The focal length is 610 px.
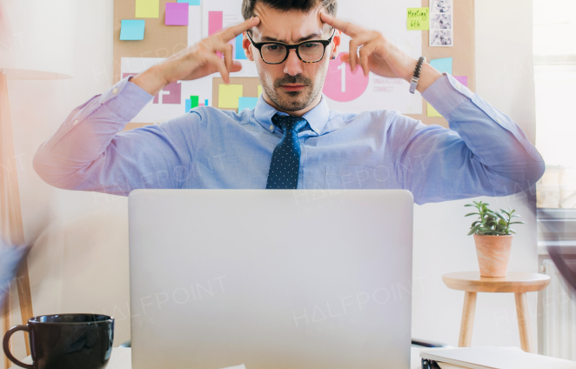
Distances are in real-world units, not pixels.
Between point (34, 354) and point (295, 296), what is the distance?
0.34m

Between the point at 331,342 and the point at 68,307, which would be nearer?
the point at 331,342

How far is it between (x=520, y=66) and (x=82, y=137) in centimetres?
190

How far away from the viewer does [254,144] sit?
1.73 m

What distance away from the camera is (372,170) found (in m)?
1.71

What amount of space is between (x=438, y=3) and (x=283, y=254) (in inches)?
83.0

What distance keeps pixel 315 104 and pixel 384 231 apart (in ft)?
3.42

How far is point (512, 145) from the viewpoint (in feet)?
4.98

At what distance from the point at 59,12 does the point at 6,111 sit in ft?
1.21

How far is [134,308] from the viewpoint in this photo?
78cm

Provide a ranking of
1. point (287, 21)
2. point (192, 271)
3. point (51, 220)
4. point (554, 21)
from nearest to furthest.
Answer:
1. point (554, 21)
2. point (192, 271)
3. point (51, 220)
4. point (287, 21)

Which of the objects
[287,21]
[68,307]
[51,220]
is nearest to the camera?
[51,220]

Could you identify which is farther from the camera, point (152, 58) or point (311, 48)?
point (152, 58)

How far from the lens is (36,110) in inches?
44.6

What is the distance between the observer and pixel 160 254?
765mm

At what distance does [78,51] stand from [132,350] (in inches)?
80.3

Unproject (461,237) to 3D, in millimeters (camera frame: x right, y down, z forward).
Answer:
(737, 220, 2598)

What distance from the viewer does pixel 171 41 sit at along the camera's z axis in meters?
2.55

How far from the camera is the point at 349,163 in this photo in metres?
1.70

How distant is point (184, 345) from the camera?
77 centimetres

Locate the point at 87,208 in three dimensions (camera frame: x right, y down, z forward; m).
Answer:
(-0.83, 0.10, 2.52)

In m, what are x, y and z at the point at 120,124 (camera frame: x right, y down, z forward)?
(-0.44, -0.16, 1.57)

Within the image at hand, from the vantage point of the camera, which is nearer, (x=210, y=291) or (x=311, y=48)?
(x=210, y=291)
